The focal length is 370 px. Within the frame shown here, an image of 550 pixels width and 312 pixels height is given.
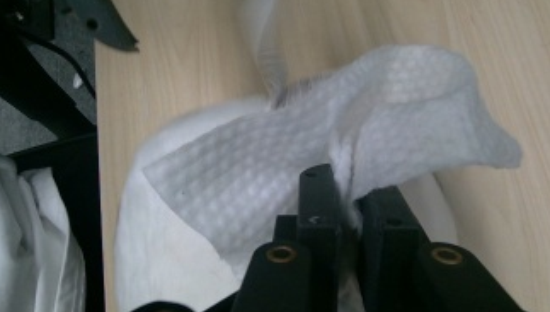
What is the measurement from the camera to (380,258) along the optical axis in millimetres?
74

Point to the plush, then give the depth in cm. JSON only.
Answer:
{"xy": [155, 251], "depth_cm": 23.0}

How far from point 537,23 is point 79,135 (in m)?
0.553

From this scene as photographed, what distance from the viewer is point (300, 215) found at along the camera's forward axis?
0.266 ft

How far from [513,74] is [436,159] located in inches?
7.68

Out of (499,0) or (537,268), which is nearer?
(537,268)

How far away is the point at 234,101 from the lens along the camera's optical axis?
26.1 centimetres

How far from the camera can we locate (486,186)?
0.221 metres

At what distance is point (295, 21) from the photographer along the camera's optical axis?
277mm

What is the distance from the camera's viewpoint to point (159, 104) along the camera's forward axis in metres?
0.276

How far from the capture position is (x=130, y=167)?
10.40 inches

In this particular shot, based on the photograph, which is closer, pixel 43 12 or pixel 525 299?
pixel 525 299

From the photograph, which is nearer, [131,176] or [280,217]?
[280,217]

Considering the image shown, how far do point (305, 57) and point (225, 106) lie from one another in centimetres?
6.8

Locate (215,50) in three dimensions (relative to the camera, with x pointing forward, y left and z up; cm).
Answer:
(28.1, 4.3, 7.8)

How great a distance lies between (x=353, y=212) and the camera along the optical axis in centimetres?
9.4

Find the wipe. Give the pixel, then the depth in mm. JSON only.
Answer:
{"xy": [353, 142], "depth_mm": 102}

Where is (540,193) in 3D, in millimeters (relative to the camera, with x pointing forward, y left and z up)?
(214, -164, -23)
